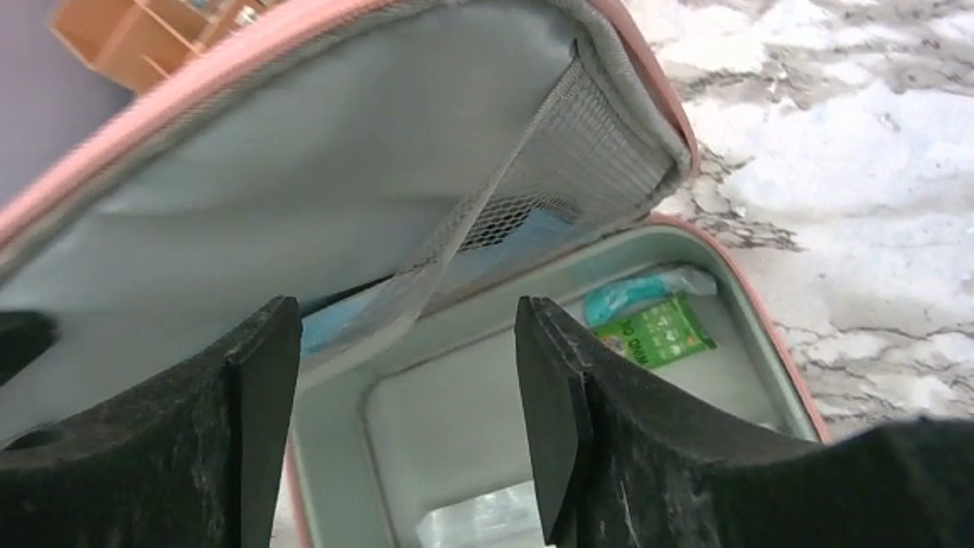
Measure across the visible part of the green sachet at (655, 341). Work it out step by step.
True size ≈ 3.0 cm
Edge pixels: (643, 310), (664, 363)
Apparent size = √((664 - 643)² + (363 - 310)²) = 57 px
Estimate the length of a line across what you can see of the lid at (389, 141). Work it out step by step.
True size ≈ 16.1 cm
Edge pixels: (30, 308), (634, 28)
Apparent size = √((634 - 30)² + (308 - 28)²) = 666 px
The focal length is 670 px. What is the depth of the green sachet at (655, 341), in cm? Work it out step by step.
Depth = focal length × true size / apparent size = 670 × 3.0 / 57 = 35.3 cm
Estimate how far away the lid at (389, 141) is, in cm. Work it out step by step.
Depth = focal length × true size / apparent size = 670 × 16.1 / 666 = 16.2 cm
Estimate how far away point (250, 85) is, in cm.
12.7
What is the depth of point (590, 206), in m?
0.266
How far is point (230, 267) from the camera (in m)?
0.190
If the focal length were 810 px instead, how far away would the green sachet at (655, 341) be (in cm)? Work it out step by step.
Depth = focal length × true size / apparent size = 810 × 3.0 / 57 = 42.6 cm
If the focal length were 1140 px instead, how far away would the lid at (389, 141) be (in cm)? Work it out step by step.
Depth = focal length × true size / apparent size = 1140 × 16.1 / 666 = 27.6 cm
